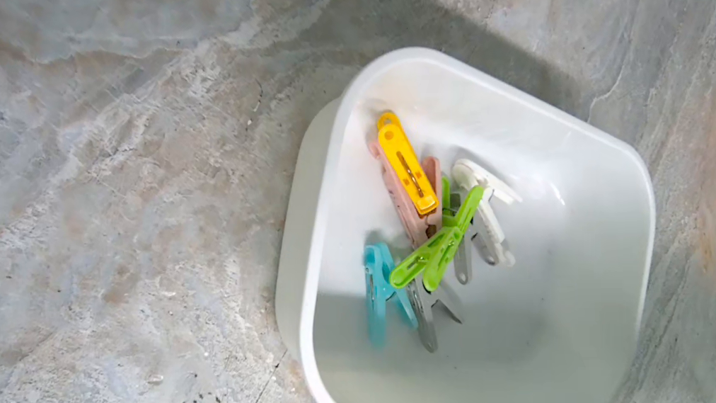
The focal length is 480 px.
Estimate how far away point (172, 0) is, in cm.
21.8
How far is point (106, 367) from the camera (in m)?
0.216
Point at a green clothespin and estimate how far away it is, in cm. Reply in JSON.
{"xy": [428, 261], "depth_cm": 27.9}
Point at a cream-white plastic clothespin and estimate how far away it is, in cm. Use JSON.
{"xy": [470, 176], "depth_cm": 30.2}
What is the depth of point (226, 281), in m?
0.241
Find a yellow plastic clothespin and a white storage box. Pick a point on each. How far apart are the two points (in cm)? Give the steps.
Yellow plastic clothespin: pixel (390, 134), depth ≈ 25.6 cm
White storage box: pixel (532, 365), depth ≈ 35.5 cm
Offset in the image plane ≈ 17.9 cm
Depth offset = 35.5 - 25.6 = 9.9 cm
Distance = sqrt(offset in the image plane^2 + depth offset^2) = sqrt(17.9^2 + 9.9^2) = 20.5 cm
